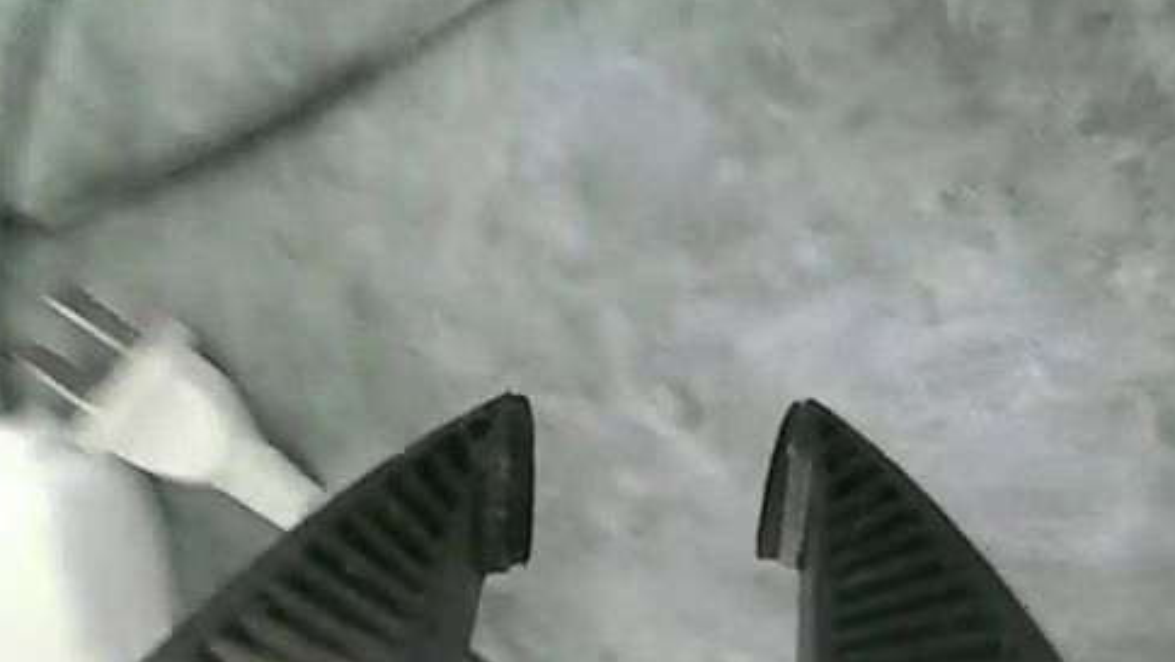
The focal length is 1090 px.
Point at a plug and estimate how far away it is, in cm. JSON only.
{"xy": [190, 413], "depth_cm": 17.7}
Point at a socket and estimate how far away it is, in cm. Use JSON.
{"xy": [30, 609], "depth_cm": 16.6}
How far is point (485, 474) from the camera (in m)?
0.114
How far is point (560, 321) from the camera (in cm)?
17.8
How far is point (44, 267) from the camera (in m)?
0.177
